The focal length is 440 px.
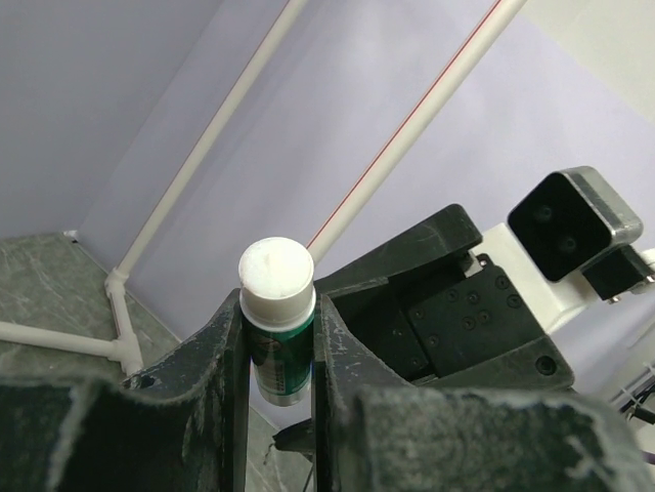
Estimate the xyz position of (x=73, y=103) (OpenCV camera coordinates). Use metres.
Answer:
(-0.419, -0.235, 0.704)

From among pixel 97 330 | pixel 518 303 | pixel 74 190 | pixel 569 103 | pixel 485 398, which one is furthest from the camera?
pixel 74 190

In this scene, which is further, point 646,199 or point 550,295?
point 646,199

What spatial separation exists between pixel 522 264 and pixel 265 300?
0.537ft

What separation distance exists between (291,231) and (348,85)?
295 millimetres

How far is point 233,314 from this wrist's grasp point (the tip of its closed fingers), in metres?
0.04

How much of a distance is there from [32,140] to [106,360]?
376 mm

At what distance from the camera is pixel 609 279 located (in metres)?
0.20

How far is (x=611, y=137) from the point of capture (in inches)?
31.60

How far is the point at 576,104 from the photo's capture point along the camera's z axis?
80.1cm

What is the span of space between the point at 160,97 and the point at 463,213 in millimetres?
828

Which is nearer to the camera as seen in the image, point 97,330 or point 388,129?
point 97,330

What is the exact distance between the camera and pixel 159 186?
90.7cm

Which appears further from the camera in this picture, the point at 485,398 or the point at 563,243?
the point at 563,243

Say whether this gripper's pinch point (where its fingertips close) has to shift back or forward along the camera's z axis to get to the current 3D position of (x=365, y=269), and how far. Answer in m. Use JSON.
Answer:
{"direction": "forward", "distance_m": 0.048}

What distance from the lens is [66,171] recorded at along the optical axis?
0.80 metres

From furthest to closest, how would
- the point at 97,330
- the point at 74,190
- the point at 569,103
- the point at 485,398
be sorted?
1. the point at 74,190
2. the point at 569,103
3. the point at 97,330
4. the point at 485,398

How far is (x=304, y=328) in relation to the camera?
0.352ft

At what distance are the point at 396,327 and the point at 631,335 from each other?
836mm

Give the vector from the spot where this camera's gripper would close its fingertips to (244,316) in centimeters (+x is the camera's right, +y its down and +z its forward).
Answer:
(-0.8, 0.0, -3.2)

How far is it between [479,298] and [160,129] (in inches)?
33.00

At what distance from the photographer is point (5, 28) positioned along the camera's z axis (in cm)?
53.4

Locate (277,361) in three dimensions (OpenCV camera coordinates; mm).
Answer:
(-10, 23, 88)

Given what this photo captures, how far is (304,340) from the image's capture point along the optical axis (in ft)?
0.32

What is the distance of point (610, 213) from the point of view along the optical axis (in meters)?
0.20

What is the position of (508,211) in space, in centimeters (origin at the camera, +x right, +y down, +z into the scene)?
(33.5, -6.4, 83.8)

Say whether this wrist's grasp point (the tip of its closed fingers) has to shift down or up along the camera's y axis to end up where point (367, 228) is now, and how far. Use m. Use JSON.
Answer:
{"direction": "up", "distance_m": 0.053}
